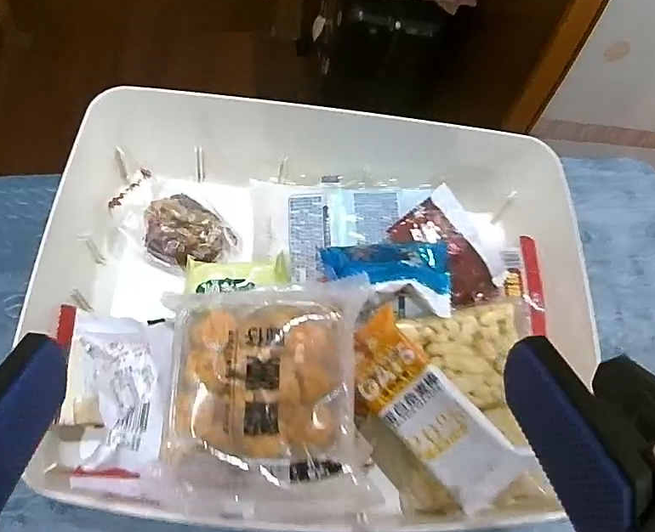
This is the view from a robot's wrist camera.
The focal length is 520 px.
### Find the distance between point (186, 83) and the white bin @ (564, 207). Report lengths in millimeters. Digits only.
1189

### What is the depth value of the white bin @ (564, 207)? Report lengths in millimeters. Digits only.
320

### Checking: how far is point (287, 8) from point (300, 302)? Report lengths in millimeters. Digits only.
1300

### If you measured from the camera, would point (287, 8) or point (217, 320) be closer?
point (217, 320)

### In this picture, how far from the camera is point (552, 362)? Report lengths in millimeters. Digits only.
99

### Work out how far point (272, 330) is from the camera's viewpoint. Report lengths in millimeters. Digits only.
251

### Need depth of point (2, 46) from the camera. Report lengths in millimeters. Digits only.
1223

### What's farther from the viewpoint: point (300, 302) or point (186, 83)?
point (186, 83)

